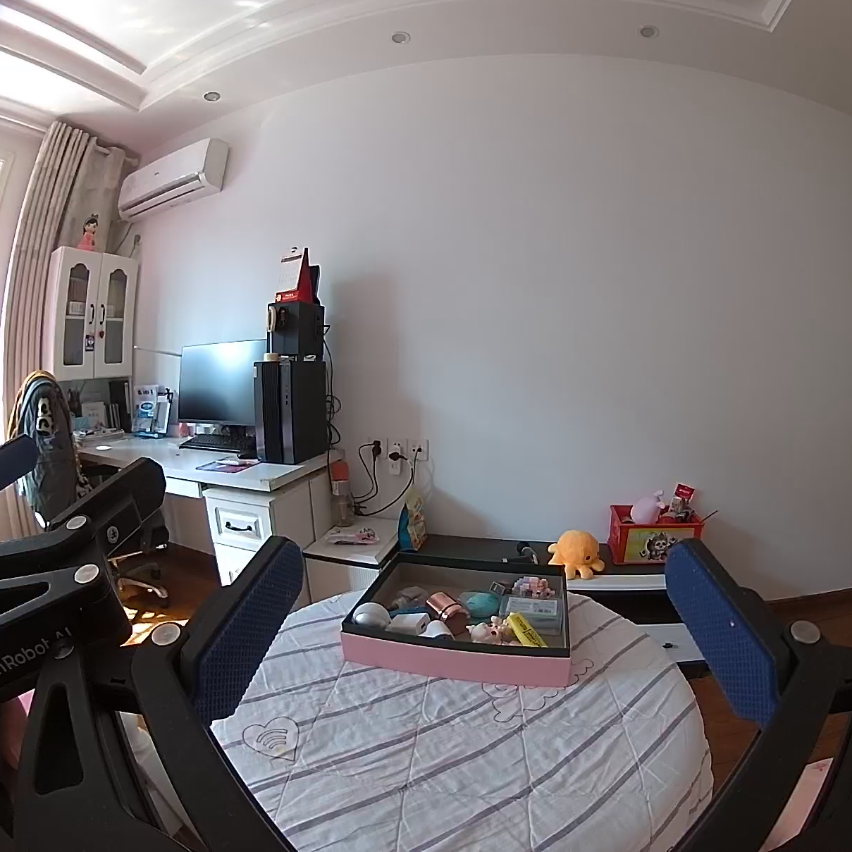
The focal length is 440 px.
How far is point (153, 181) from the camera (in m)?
1.628
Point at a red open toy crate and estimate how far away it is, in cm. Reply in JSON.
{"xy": [651, 541], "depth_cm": 142.0}
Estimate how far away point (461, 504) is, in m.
1.718
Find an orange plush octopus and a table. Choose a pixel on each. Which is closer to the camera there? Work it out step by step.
Orange plush octopus: pixel (574, 553), depth ~ 137.6 cm
Table: pixel (460, 745), depth ~ 34.4 cm
Compare the depths: 34.4 < 137.6
Closer to the camera: table
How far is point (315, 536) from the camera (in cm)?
150.3
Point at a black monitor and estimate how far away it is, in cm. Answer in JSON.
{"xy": [218, 387], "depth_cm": 164.8}
